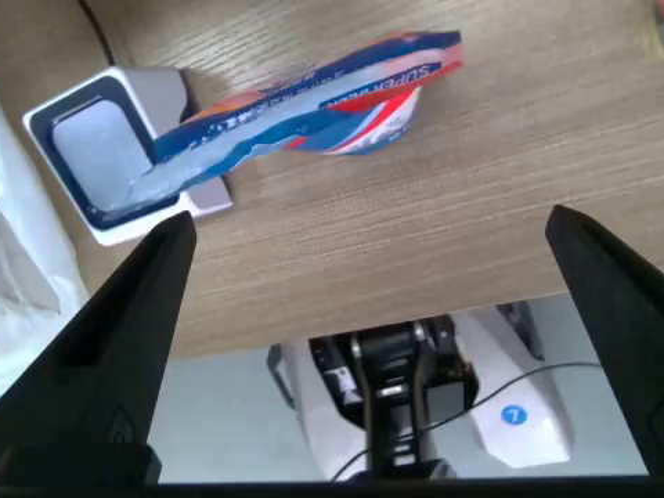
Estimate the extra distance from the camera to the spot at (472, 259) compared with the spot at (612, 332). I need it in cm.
around 21.2cm
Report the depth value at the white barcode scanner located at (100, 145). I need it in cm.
around 29.7cm
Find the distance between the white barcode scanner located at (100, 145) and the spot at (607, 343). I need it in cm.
around 30.5cm
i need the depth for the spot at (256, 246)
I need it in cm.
around 35.0cm
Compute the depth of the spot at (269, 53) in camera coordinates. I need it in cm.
around 31.2cm
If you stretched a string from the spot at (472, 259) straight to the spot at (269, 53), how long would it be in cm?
around 19.9cm
